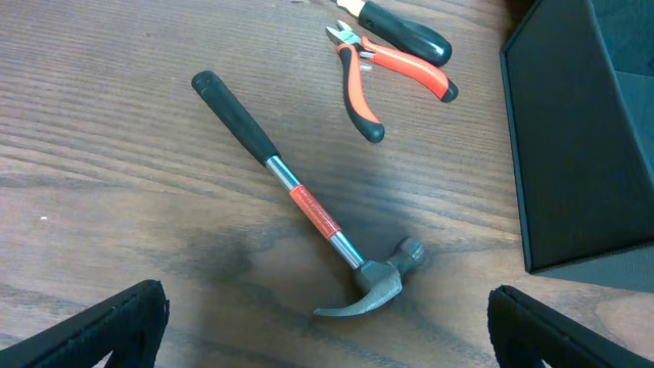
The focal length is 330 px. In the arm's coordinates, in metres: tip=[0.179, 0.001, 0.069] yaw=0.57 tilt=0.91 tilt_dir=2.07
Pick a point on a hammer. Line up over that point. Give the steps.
Hammer: at (378, 275)
Going straight down, the gripper lands at: (312, 320)
Offset right in the picture ≈ 0.031 m
Offset up in the picture ≈ 0.021 m
Picture right, in the arm's axes = (cos(yaw), sin(yaw)) = (cos(0.57), sin(0.57)) = (0.842, 0.540)
Picture up, in the arm's axes = (-sin(yaw), cos(yaw)) = (-0.540, 0.842)
Move = offset right × picture right + offset up × picture up = 0.031 × (0.842, 0.540) + 0.021 × (-0.540, 0.842) = (0.015, 0.034) m
New position = tip + move = (0.179, 0.001) + (0.015, 0.034) = (0.194, 0.035) m
Length of the move = √(0.015² + 0.034²) = 0.037 m
Lined up already (within 0.02 m)? 0.037 ≥ 0.02, so no
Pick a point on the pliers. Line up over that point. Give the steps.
Pliers: at (358, 46)
Going straight down, the gripper lands at: (312, 320)
Offset right in the picture ≈ 0.027 m
Offset up in the picture ≈ 0.186 m
Picture right, in the arm's axes = (cos(yaw), sin(yaw)) = (cos(0.57), sin(0.57)) = (0.842, 0.540)
Picture up, in the arm's axes = (-sin(yaw), cos(yaw)) = (-0.540, 0.842)
Move = offset right × picture right + offset up × picture up = 0.027 × (0.842, 0.540) + 0.186 × (-0.540, 0.842) = (-0.078, 0.171) m
New position = tip + move = (0.179, 0.001) + (-0.078, 0.171) = (0.101, 0.172) m
Length of the move = √((-0.078)² + 0.171²) = 0.188 m
Lined up already (within 0.02 m)? 0.188 ≥ 0.02, so no
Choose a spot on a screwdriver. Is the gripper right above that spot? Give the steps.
Screwdriver: at (416, 40)
Going straight down, the gripper lands at: (312, 320)
Offset right in the picture ≈ 0.069 m
Offset up in the picture ≈ 0.190 m
Picture right, in the arm's axes = (cos(yaw), sin(yaw)) = (cos(0.57), sin(0.57)) = (0.842, 0.540)
Picture up, in the arm's axes = (-sin(yaw), cos(yaw)) = (-0.540, 0.842)
Move = offset right × picture right + offset up × picture up = 0.069 × (0.842, 0.540) + 0.190 × (-0.540, 0.842) = (-0.045, 0.197) m
New position = tip + move = (0.179, 0.001) + (-0.045, 0.197) = (0.134, 0.198) m
Length of the move = √((-0.045)² + 0.197²) = 0.202 m
Lined up (within 0.02 m)? 0.202 ≥ 0.02, so no
